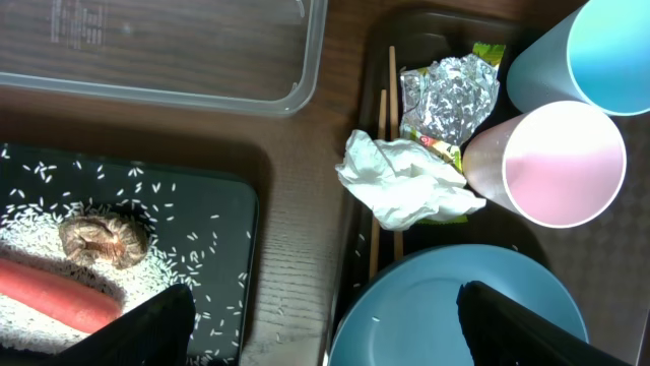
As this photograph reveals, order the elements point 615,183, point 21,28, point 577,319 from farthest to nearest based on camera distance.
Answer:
point 21,28 > point 577,319 > point 615,183

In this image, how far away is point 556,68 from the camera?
0.204m

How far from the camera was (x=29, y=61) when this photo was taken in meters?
0.265

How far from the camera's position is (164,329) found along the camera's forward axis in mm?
79

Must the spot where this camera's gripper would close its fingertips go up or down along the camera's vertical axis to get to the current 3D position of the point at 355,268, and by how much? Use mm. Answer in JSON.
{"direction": "down", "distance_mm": 39}

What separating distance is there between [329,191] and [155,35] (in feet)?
0.627

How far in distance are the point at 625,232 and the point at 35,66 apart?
51.9cm

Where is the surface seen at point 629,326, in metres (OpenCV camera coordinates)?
(0.271, 0.129, 0.294)

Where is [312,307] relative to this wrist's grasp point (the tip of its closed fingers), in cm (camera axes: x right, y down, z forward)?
(-1.2, 7.4, 19.2)

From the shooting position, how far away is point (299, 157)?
0.913ft

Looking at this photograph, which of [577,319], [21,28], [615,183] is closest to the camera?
[615,183]

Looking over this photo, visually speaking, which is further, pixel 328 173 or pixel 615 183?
pixel 328 173

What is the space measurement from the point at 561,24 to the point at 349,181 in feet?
0.562

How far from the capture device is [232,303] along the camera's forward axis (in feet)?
0.923

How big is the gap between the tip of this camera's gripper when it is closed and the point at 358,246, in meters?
0.188

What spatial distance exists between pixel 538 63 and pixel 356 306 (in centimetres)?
20.9

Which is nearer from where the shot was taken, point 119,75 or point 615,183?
point 615,183

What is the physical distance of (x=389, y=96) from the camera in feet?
0.893

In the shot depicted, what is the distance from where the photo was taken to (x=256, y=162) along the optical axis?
27.8cm

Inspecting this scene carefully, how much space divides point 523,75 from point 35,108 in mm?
390

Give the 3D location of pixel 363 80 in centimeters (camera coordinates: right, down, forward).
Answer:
(3.0, -8.5, 27.5)

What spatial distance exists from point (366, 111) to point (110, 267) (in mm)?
250

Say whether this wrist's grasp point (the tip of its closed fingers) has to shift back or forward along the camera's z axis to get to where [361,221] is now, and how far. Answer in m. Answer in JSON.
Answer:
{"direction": "forward", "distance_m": 0.184}

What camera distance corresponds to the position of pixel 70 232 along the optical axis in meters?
0.248

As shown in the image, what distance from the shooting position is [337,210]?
28.2cm

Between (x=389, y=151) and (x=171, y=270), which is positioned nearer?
(x=389, y=151)

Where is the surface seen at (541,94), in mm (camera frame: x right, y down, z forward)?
(151, -63, 230)
